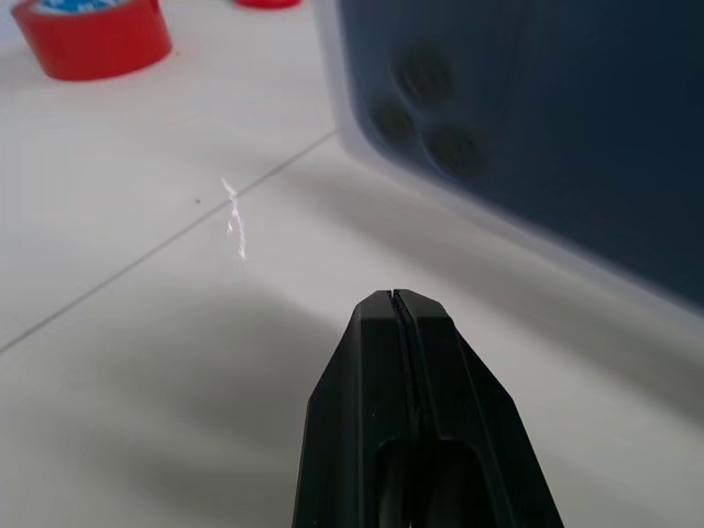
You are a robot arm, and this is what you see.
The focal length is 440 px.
Of the surface at (638,394) and the surface at (217,304), the more remote from the camera is the surface at (217,304).
The distance from the surface at (217,304) to the surface at (638,394) is 17 cm.
Judging by eye, the surface at (689,422) is 14 cm from the camera.
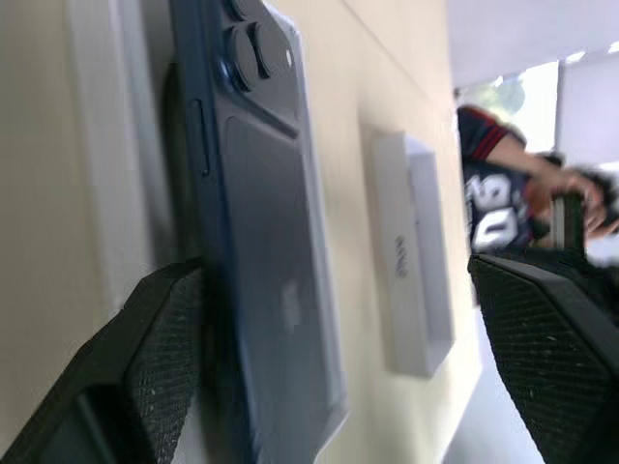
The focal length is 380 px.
Of the surface at (389,345) and the surface at (59,237), the more remote from the camera is the surface at (389,345).
The distance from the surface at (389,345) to the surface at (377,142) is 16 cm.
Judging by eye, the surface at (281,67) is 14 cm from the camera.
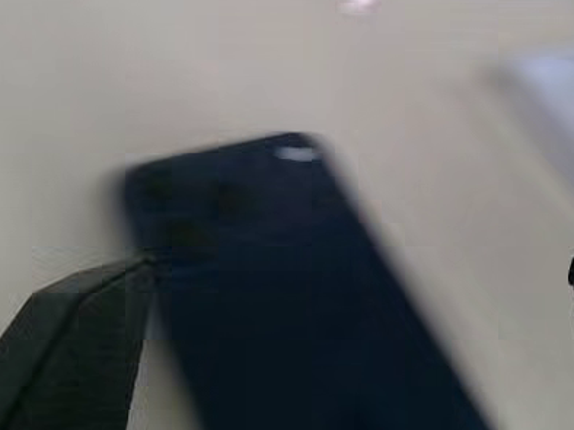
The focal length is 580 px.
Of the surface at (385,333) and the surface at (565,156), the more remote from the camera is the surface at (565,156).
The distance from the surface at (335,241) to the surface at (270,142) is 4 cm.
Judging by eye, the surface at (270,142) is 20 cm from the camera.
